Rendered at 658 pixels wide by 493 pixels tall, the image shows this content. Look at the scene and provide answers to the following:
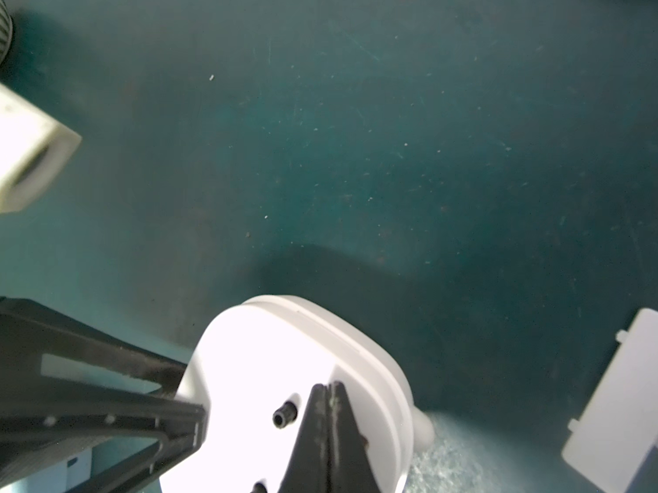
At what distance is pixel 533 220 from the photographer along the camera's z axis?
119 millimetres

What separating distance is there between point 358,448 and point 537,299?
0.294 feet

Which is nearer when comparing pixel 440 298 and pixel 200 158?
pixel 440 298

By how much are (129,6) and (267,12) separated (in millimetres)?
130

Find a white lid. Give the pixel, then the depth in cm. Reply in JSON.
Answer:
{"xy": [635, 415], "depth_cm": 10.4}

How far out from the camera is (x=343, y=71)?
15.0cm

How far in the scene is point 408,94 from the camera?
0.139m

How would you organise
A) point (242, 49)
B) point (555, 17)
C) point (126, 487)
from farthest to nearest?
point (242, 49)
point (555, 17)
point (126, 487)

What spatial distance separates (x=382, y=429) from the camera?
0.095 m

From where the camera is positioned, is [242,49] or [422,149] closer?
[422,149]

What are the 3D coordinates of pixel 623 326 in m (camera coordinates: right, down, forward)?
(0.103, 0.026, 0.108)

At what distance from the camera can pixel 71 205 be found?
8.61 inches

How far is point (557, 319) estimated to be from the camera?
11.4 centimetres

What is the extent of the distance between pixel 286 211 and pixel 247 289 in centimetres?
4.5

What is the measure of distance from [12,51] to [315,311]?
38.9cm

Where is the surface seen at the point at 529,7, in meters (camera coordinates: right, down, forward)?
(0.085, -0.095, 0.125)

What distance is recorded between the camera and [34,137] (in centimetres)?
9.3

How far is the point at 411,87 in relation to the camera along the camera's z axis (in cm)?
13.8
